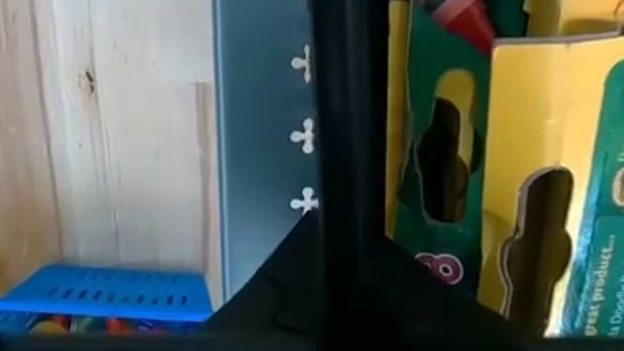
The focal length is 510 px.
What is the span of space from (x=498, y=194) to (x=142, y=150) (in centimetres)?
21.7

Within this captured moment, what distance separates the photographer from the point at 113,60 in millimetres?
244

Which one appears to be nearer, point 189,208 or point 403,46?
point 403,46

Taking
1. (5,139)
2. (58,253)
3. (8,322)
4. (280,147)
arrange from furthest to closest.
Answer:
(58,253)
(5,139)
(8,322)
(280,147)

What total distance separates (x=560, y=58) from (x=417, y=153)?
30mm

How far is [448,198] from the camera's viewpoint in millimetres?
90

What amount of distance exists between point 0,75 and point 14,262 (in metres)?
0.104

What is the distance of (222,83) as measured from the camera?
0.345 ft

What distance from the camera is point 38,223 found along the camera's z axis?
0.269 metres

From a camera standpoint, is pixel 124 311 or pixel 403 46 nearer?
pixel 403 46

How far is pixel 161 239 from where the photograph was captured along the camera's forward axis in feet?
0.928

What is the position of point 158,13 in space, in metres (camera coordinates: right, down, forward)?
(-0.075, -0.079, 0.239)

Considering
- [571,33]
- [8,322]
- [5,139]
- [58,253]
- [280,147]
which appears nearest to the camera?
[571,33]

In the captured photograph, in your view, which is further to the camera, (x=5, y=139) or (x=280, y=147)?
(x=5, y=139)

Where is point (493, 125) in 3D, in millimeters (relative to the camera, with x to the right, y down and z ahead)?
(27, -8, 78)

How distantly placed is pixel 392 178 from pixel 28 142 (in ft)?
0.736

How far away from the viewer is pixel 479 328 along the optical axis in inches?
2.44

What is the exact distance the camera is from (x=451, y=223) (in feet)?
0.297

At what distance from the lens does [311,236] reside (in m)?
0.090

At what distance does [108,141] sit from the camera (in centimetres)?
25.8

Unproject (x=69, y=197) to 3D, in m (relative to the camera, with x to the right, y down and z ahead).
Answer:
(-0.130, 0.012, 0.266)

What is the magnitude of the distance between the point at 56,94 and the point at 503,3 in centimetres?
22.8
